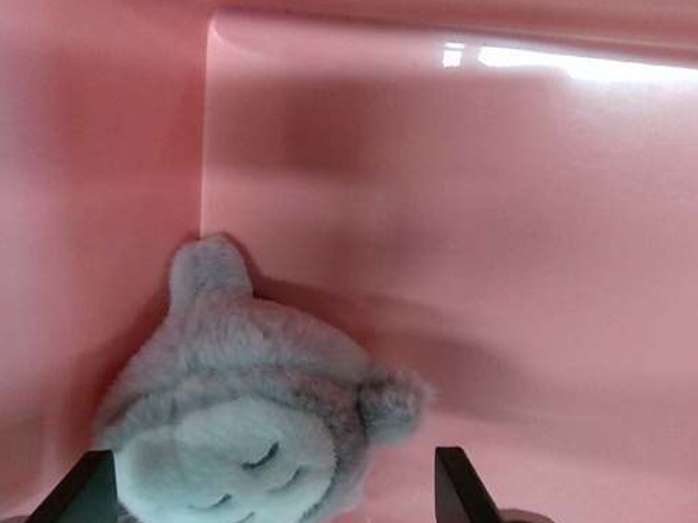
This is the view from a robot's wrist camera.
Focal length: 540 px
From the tips of the fingers, how far forward along the approach axis is the pink bin at (490, 244)? Answer: about 0.020 m
sideways and vertical correction to aim the gripper at the pink bin at (490, 244)? Answer: right 0.070 m, up 0.063 m
